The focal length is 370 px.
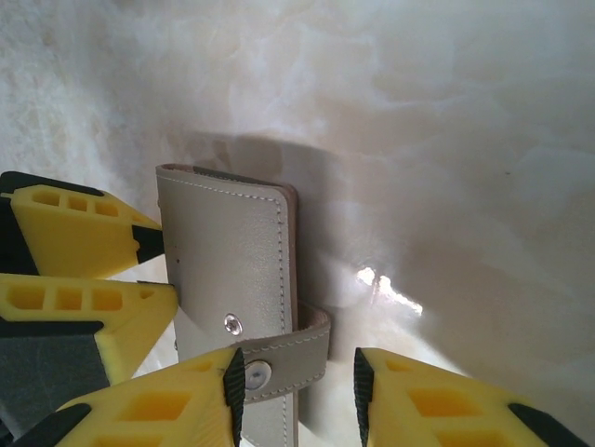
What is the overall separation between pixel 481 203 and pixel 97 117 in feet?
0.74

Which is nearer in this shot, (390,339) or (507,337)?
(507,337)

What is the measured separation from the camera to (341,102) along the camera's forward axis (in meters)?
0.10

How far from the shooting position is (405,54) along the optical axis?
0.09 metres

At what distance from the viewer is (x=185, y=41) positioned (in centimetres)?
14.5

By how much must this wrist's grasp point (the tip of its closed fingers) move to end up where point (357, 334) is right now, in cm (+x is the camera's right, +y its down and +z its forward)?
(1.8, -0.2, 2.2)

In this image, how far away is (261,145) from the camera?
0.418ft

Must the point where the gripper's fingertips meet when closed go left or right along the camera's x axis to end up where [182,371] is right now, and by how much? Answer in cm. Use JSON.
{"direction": "left", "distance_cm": 2.5}

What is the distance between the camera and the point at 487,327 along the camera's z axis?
0.09 m

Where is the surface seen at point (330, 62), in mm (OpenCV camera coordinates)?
(9, -46, 101)

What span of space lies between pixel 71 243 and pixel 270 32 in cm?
12.3

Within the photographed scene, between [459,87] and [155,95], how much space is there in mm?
140

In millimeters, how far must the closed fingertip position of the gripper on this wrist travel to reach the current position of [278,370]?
15

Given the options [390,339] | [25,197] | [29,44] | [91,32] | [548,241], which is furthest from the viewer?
[29,44]

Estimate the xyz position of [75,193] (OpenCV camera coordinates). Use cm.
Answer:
(-10.1, -1.6, 16.6)

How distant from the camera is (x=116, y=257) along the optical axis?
173 millimetres

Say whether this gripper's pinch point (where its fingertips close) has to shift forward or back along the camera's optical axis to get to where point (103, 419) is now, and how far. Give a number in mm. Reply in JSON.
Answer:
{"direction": "back", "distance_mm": 34}

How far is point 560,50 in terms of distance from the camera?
0.07 m

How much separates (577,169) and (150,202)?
7.24 inches

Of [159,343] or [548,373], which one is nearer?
[548,373]

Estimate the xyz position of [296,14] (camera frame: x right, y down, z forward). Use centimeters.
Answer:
(0.0, -6.2, 10.6)

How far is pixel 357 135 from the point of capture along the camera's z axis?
100 mm

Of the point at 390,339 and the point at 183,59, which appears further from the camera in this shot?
the point at 183,59

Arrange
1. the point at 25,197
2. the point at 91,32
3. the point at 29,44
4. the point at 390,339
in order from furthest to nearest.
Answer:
the point at 29,44 → the point at 91,32 → the point at 25,197 → the point at 390,339

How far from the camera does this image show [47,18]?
0.810 ft

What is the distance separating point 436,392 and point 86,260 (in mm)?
159

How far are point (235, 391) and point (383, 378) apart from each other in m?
0.04
